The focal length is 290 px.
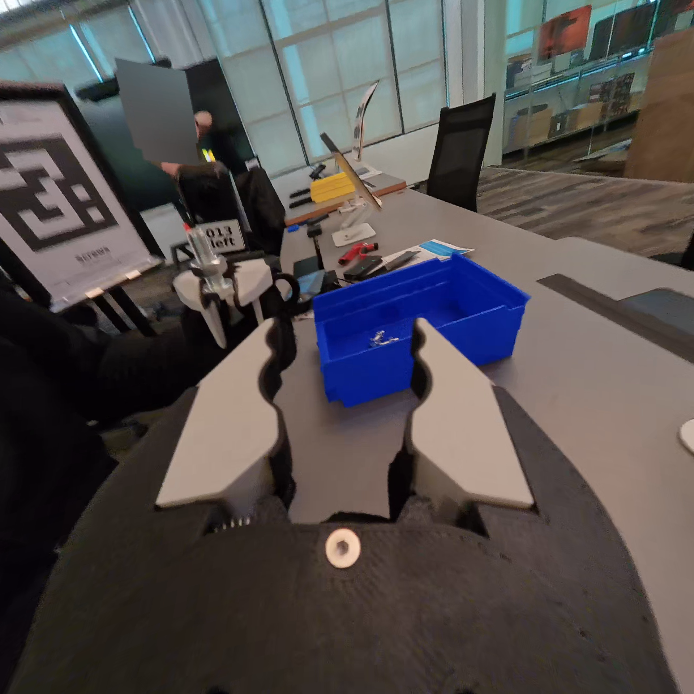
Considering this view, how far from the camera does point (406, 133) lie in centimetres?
449.6

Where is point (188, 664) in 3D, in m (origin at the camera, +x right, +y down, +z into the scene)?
(-0.021, 0.041, 0.038)

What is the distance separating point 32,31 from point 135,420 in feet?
16.33

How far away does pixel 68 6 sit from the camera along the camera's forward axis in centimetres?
293.0

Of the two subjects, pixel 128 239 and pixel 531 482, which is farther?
pixel 128 239

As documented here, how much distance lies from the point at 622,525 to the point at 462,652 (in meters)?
0.33

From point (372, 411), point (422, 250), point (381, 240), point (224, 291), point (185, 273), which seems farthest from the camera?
point (381, 240)

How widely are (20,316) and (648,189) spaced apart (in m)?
3.73

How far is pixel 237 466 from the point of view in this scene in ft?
0.22

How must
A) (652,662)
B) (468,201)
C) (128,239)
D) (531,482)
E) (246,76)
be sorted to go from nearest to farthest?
1. (652,662)
2. (531,482)
3. (128,239)
4. (468,201)
5. (246,76)

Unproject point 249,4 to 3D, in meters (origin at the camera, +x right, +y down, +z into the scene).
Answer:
(-1.180, -4.163, 3.539)

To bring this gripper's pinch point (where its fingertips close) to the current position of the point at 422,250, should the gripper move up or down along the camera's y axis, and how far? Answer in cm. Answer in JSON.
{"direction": "up", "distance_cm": 28.2}

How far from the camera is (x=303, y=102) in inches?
162.93

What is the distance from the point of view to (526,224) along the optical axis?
8.231 ft

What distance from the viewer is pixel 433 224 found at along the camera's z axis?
1.07m

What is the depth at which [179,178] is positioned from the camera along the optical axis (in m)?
0.25

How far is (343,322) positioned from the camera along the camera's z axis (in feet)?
1.89

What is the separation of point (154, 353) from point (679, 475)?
0.58 meters

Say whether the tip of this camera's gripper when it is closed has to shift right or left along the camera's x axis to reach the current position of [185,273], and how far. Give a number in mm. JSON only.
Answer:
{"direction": "left", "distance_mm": 128}

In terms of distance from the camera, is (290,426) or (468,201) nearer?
(290,426)

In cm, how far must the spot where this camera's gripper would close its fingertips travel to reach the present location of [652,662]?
13.3

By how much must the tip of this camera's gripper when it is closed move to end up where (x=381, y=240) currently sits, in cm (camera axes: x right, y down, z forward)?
(12.7, -37.9, 92.6)

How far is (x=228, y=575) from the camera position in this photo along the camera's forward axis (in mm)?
46

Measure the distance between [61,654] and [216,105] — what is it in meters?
3.91

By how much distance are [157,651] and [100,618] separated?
0.53 inches

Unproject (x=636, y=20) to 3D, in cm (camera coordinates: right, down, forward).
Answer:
(350.9, -395.7, 353.2)

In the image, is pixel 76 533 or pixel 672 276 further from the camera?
pixel 672 276
